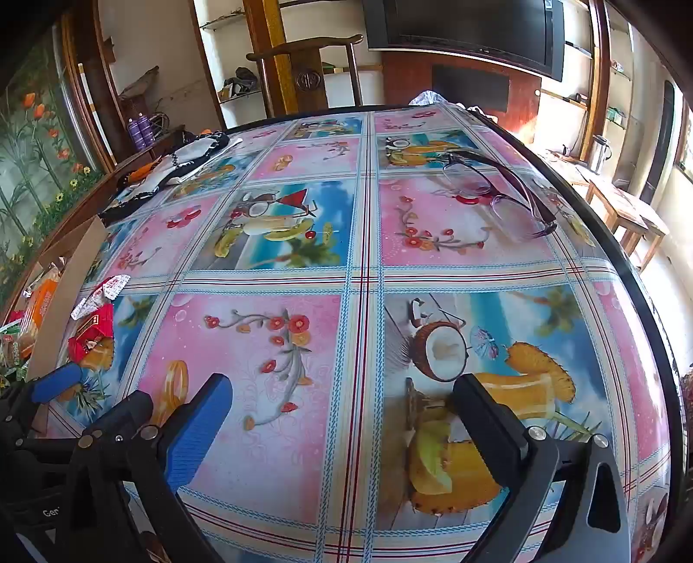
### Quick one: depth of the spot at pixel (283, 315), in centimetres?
15.1 centimetres

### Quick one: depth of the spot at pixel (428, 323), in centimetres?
13.5 centimetres

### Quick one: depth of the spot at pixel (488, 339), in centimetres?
12.3 centimetres

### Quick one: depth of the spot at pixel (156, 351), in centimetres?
14.3 centimetres

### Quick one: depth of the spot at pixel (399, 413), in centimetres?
10.9 centimetres

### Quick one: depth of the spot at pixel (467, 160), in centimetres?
23.4 centimetres

